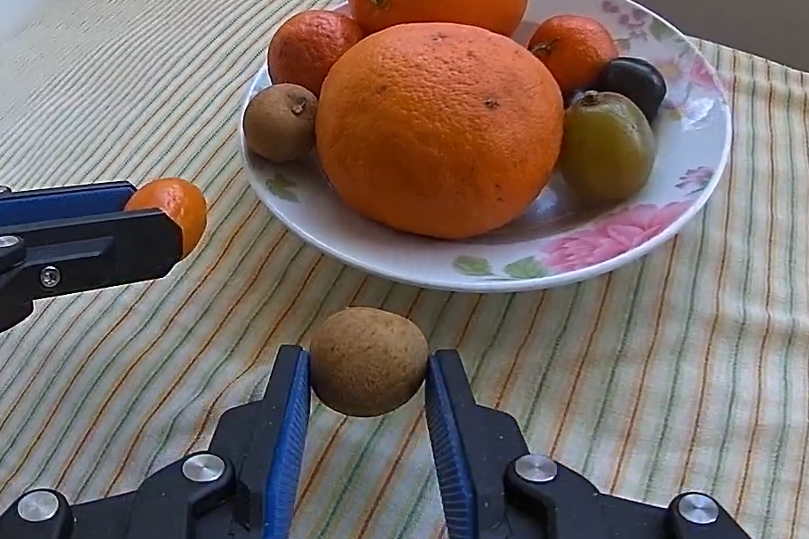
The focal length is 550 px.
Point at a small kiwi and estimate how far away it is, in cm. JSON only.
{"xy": [365, 356], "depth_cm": 10.9}
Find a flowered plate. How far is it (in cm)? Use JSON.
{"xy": [562, 240], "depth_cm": 14.7}
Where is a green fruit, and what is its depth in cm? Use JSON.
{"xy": [606, 147], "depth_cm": 14.7}
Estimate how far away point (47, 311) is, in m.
0.188
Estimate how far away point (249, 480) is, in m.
0.071
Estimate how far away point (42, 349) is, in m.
0.176
